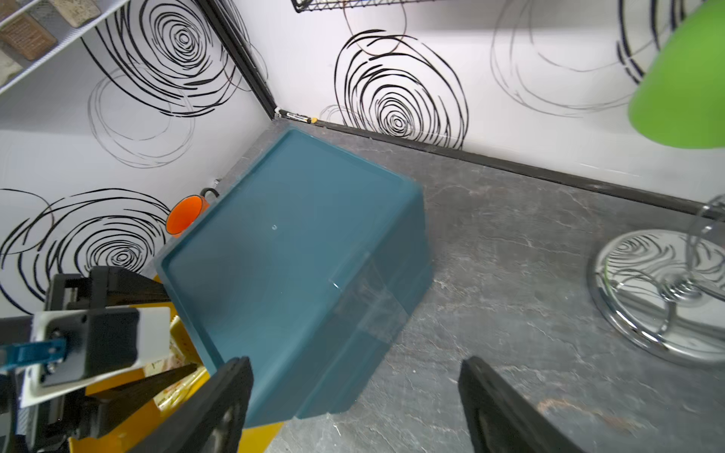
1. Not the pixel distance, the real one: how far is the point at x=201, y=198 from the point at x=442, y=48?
about 20.6 inches
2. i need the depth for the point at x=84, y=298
about 7.5 inches
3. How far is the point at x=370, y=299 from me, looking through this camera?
about 8.9 inches
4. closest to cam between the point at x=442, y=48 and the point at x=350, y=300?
the point at x=350, y=300
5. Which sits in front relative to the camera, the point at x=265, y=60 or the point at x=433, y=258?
the point at x=433, y=258
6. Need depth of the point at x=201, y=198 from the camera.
about 20.8 inches
